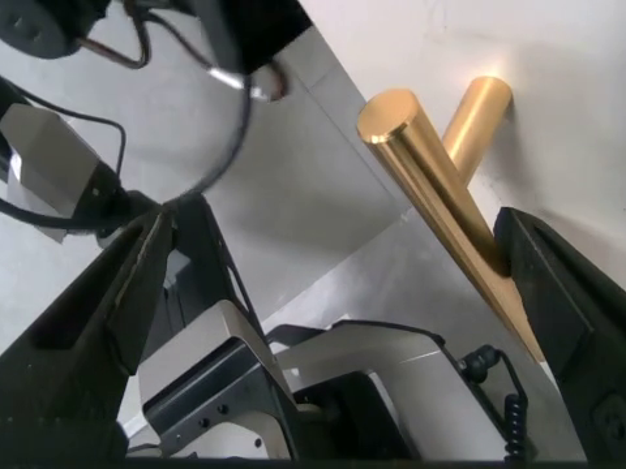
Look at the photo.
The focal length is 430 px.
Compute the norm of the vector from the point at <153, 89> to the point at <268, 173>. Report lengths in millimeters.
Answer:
About 243 mm
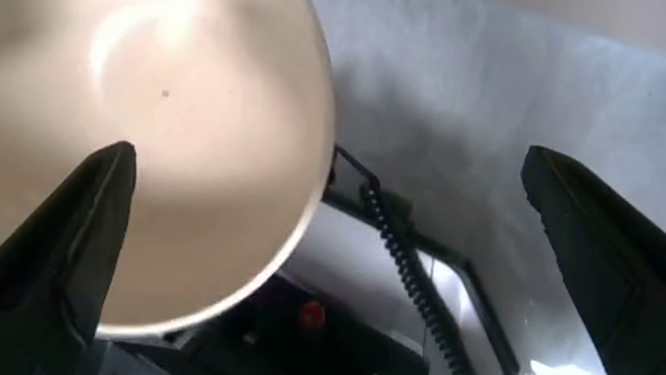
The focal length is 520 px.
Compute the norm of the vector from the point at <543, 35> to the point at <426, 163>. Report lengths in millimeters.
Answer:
About 225 mm
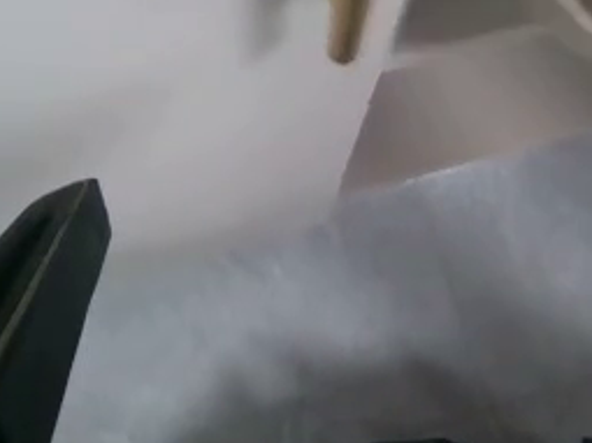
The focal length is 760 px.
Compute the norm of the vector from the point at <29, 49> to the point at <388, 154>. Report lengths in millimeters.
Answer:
About 493 mm
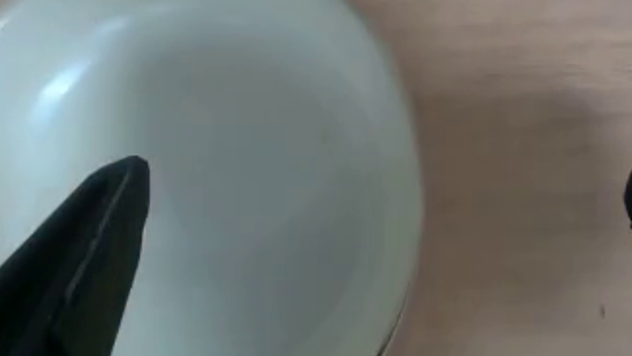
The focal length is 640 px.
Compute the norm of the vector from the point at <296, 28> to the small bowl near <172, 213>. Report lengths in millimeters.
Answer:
About 62 mm
